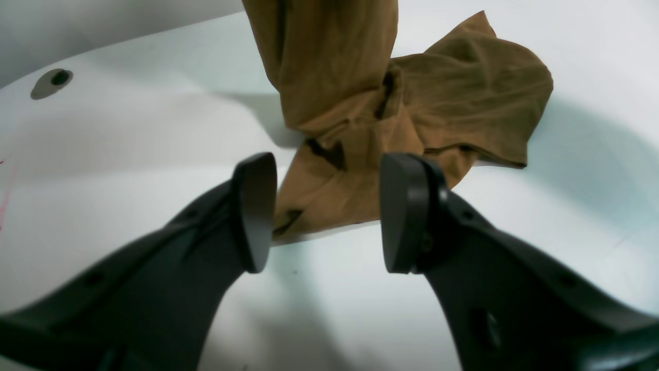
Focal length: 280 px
Ranking the surface at (498, 121) and the surface at (314, 62) by depth, the farther comes out as the surface at (498, 121).
Looking through the camera, the surface at (533, 260) is about 5.9 centimeters away.
From the camera's viewpoint, the closer of the surface at (524, 135) and the surface at (58, 323) is the surface at (58, 323).
From the lens, the surface at (12, 267) is about 24.0 centimeters away.
Along the camera's viewing axis, the surface at (283, 249) is 21.7 centimeters out.
Between the surface at (498, 121) and the surface at (314, 62), the distance is 16.9 centimeters.
distance from the surface at (533, 260) to the surface at (12, 267) is roughly 37.7 centimeters
The direct distance between the surface at (524, 135) and the surface at (58, 323) works out to 29.6 centimeters.
